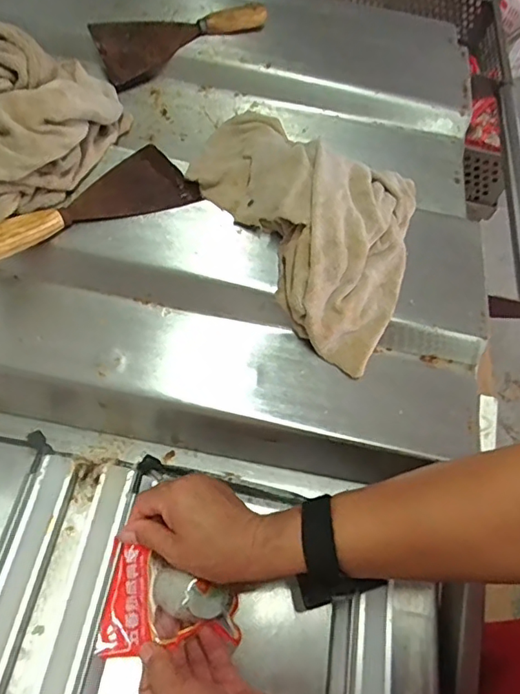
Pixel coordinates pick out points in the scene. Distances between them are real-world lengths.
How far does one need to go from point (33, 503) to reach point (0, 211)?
25.6 cm

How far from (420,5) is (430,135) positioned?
1.089 meters

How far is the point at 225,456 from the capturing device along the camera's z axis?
51.8 centimetres

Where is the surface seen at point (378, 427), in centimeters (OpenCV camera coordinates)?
(10.3, 6.9, 45.2)

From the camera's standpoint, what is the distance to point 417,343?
48.1cm

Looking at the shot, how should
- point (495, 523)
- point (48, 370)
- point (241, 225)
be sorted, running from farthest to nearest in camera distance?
1. point (241, 225)
2. point (48, 370)
3. point (495, 523)

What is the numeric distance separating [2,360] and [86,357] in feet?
0.235

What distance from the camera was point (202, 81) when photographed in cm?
63.8

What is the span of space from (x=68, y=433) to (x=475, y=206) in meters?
1.037

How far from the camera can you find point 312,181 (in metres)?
0.461

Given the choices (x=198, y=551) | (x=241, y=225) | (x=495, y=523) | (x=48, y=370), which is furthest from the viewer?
(x=241, y=225)

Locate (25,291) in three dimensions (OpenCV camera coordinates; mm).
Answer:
(-213, -50, 467)

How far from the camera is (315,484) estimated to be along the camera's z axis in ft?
1.691

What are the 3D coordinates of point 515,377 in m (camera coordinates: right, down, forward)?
(0.738, 0.089, 1.520)

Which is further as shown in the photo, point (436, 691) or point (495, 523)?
point (436, 691)

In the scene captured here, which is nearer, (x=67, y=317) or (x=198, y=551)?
(x=198, y=551)

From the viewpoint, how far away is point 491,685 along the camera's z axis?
1.592 feet

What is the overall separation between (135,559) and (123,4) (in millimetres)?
657

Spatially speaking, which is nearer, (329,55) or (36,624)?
(36,624)

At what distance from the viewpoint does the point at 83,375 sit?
1.434 feet

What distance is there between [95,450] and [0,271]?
189mm

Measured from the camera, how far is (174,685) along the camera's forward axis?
0.355 m

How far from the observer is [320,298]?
444 millimetres
